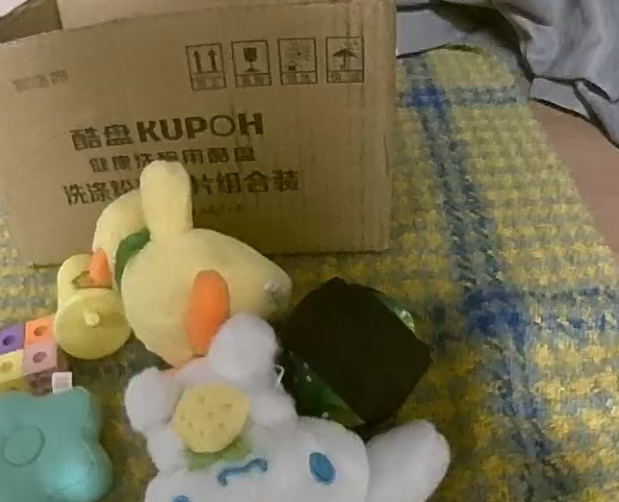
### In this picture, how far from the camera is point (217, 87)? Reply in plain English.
Depth: 28.7 cm.

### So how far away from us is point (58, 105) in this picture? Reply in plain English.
That's 30.1 cm.

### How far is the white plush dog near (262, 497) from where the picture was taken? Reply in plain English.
That's 18.0 cm.

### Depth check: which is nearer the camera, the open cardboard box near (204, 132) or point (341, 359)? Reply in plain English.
Point (341, 359) is nearer the lens.

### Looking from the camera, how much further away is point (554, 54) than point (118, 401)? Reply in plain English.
The gap is 21.1 cm.

